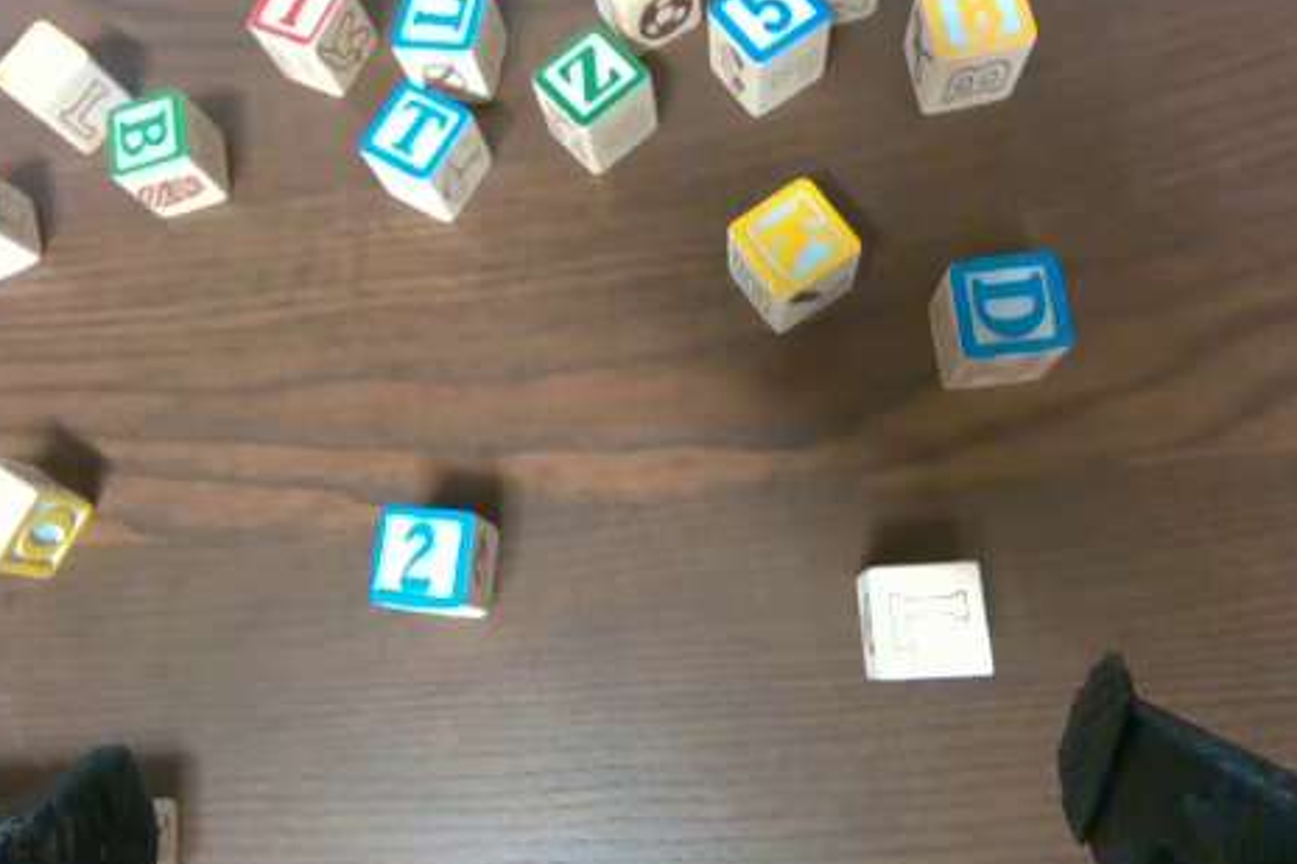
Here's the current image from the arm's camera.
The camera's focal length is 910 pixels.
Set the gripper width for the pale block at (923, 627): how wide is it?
1.3 inches wide.
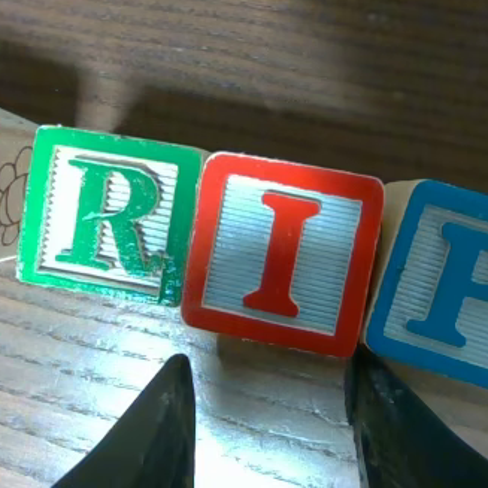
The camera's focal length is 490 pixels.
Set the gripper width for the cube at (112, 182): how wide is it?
1.1 inches wide.
